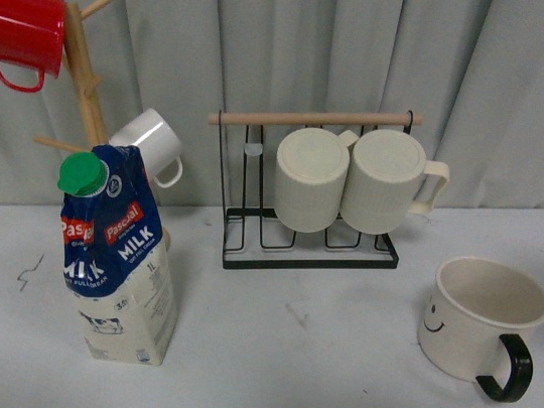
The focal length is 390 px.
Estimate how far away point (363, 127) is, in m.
0.514
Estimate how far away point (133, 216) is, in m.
0.349
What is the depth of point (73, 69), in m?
0.401
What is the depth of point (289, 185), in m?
0.415
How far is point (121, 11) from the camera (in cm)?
44.0
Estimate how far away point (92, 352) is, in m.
0.382
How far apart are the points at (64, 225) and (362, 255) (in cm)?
38.6
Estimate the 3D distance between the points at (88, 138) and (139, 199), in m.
0.152
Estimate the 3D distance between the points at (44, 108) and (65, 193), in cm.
29.3
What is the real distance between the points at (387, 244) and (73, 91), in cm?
43.1
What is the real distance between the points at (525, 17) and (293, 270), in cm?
38.6
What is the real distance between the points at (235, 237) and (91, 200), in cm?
27.0
